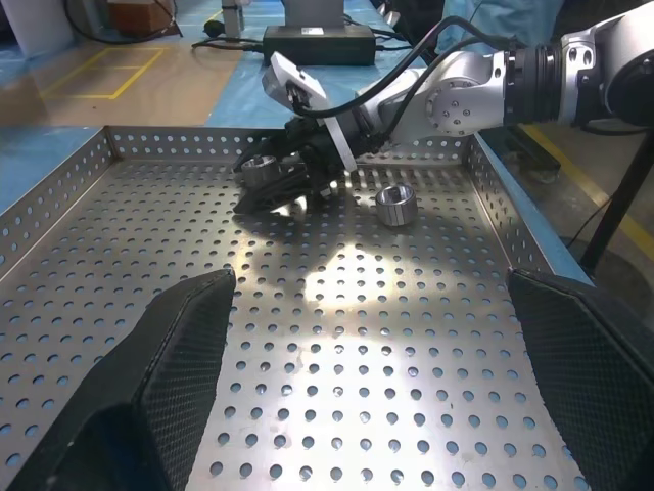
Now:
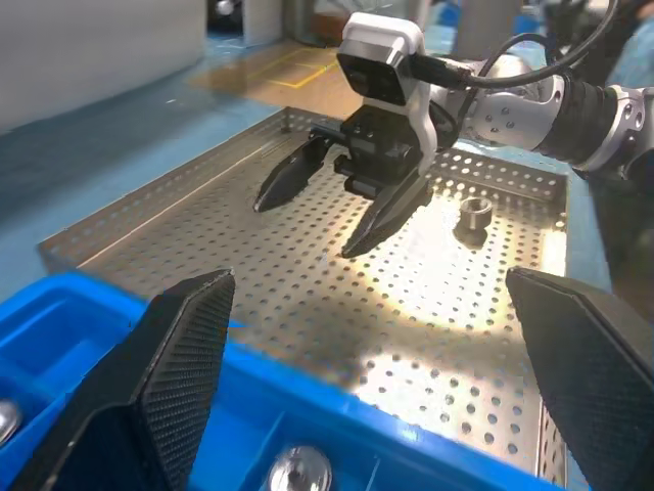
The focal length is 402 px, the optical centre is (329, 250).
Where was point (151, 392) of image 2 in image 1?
on the gripper
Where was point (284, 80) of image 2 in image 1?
[95, 91]
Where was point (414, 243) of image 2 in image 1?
[343, 265]
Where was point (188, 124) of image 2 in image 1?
out of view
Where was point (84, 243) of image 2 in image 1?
out of view
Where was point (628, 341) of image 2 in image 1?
on the gripper
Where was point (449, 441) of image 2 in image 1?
out of view
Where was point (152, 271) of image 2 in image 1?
out of view
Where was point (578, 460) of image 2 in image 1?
on the gripper
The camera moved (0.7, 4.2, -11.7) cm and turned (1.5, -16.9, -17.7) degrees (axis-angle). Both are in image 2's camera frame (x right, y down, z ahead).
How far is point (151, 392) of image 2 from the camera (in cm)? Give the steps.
Match in image 1: it moves with the camera, so can't triangulate
Depth ≈ 6.1 cm
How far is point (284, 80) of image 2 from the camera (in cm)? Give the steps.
Match in image 1: (95, 91)
Lens distortion: small
With the camera's turn undone = (95, 91) rotated by (-1.5, 16.9, 17.7) degrees = (283, 78)
Shift in y = 78 - 80 = -2 px, too small to triangulate
Depth ≈ 79.6 cm
